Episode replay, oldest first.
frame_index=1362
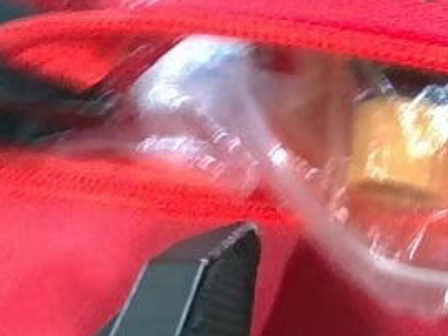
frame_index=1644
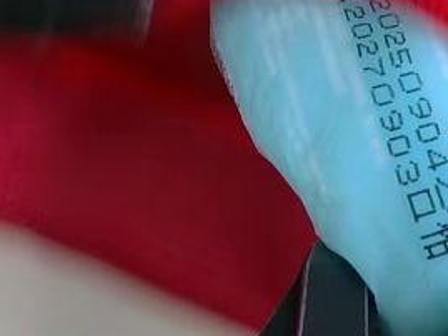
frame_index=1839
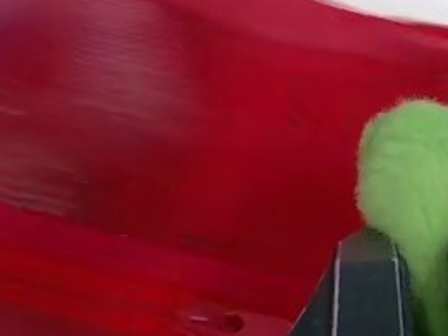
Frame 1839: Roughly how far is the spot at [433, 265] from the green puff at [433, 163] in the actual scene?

16 millimetres

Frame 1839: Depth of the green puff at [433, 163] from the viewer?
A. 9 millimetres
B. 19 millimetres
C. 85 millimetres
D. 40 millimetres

C

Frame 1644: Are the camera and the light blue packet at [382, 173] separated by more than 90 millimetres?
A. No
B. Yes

A

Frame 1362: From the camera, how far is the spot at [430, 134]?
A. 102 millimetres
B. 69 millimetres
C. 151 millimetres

A

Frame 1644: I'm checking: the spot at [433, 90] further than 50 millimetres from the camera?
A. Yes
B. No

A

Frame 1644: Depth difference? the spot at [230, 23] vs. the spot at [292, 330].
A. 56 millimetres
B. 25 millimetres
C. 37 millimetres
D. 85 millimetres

B

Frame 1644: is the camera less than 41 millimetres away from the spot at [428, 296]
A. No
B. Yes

A

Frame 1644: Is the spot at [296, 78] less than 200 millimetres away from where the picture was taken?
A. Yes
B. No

A

